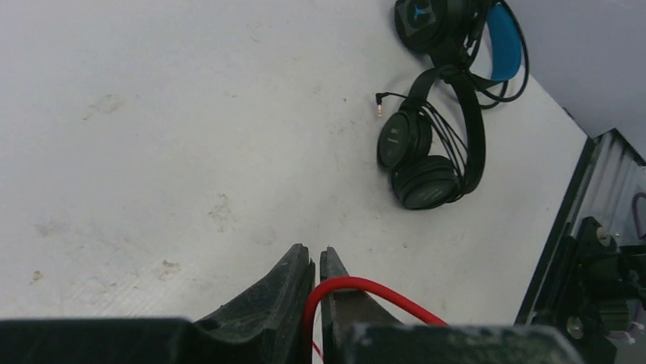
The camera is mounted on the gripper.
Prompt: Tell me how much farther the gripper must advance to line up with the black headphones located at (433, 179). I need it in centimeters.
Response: Estimated 19.5 cm.

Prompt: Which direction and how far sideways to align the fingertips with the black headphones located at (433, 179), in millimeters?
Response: Roughly 112 mm right.

